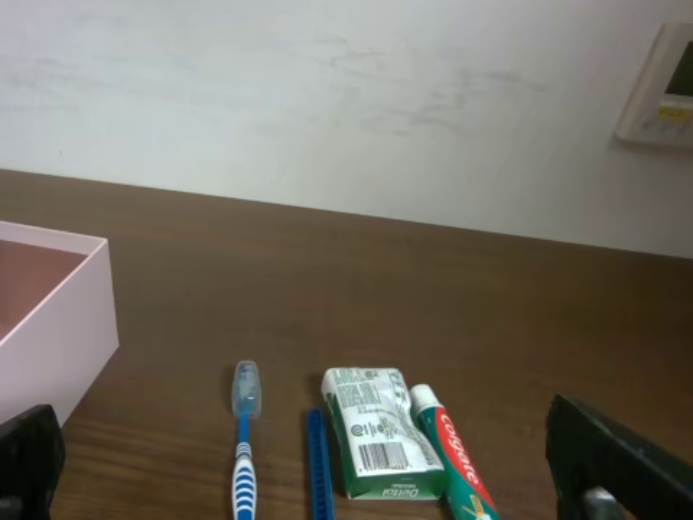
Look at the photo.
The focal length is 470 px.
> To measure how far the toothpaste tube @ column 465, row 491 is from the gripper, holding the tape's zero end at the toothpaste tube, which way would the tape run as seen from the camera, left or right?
Left.
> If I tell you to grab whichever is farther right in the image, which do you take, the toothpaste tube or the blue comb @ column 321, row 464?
The toothpaste tube.
